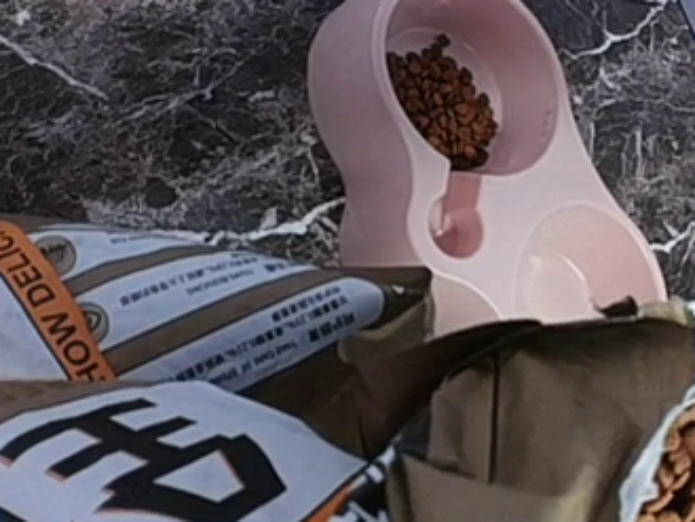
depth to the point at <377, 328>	21.1 cm
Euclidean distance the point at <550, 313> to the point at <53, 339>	34.3 cm
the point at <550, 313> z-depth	44.6 cm
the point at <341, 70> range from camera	38.0 cm
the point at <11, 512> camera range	10.4 cm
